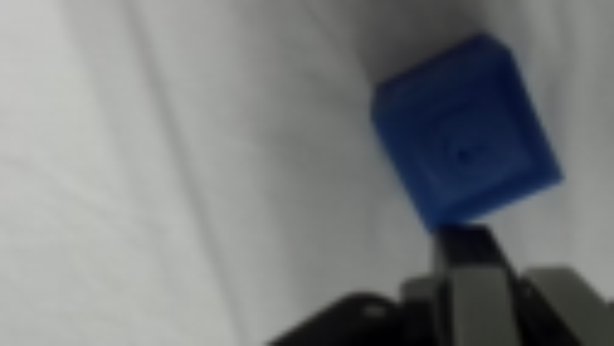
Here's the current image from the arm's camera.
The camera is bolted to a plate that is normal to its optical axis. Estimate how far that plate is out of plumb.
approx. 72°
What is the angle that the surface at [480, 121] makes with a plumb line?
approx. 87°
